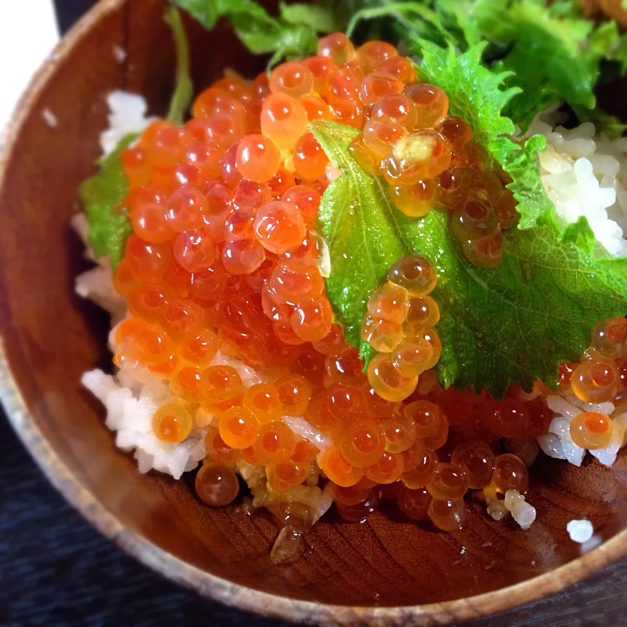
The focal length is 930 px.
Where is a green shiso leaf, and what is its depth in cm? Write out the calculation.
Position in the image: (489, 121)
Opposite edges: (425, 40), (548, 213)
Span in the image = √((548 - 425)² + (213 - 40)²) = 212 px
Real span ≈ 2.8 cm
Depth = focal length · real span / span in the image = 930 · 2.8 / 212 = 12.3 cm
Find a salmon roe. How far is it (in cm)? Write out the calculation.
Position in the image: (281, 315)
Opposite edges: (202, 92), (457, 527)
Span in the image = √((457 - 202)² + (527 - 92)²) = 504 px
Real span ≈ 6.9 cm
Depth = focal length · real span / span in the image = 930 · 6.9 / 504 = 12.7 cm
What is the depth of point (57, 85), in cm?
14.2
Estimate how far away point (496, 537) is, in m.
0.125
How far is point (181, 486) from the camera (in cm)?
12.9
